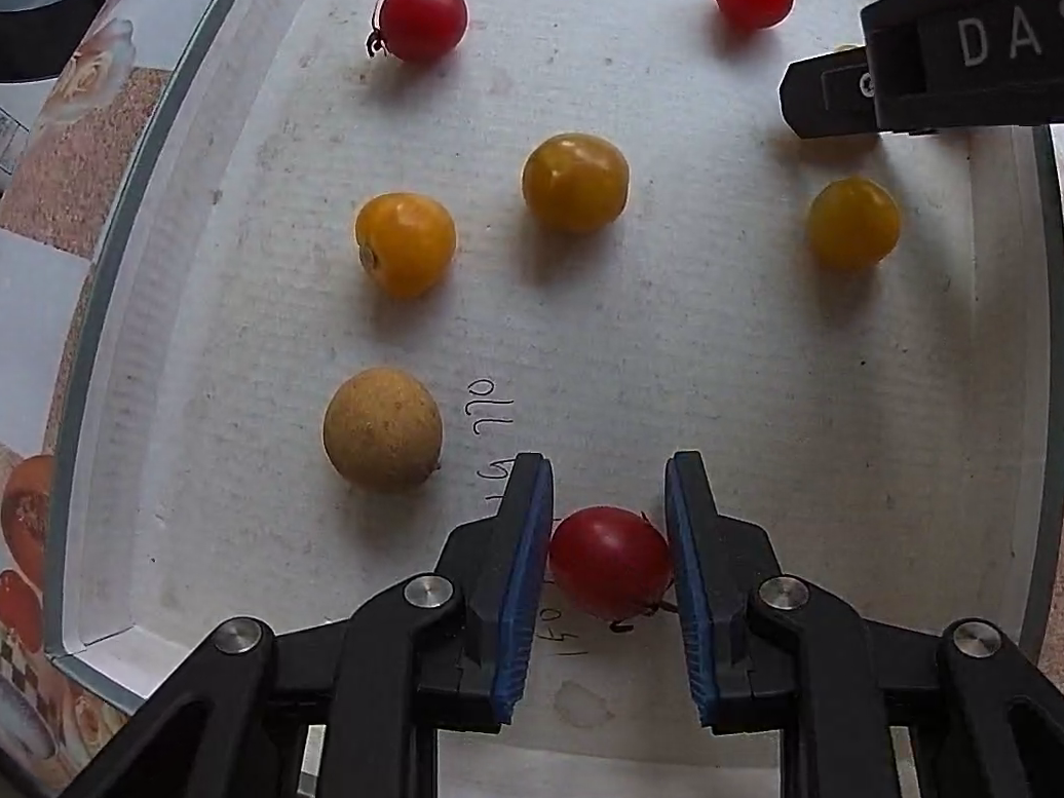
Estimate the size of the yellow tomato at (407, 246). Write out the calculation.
Real size: about 2.1 cm
Opposite edges: (396, 193), (418, 295)
Apparent size = sqrt((418 - 396)^2 + (295 - 193)^2) = 104 px
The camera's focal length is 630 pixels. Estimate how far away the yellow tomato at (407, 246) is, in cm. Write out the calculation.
Depth = focal length * real size / apparent size = 630 * 2.1 / 104 = 12.7 cm
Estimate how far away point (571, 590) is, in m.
0.11
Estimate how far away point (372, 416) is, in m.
0.11
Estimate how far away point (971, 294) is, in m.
0.15
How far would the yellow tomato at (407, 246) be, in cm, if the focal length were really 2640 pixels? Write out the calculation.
Depth = focal length * real size / apparent size = 2640 * 2.1 / 104 = 53.3 cm
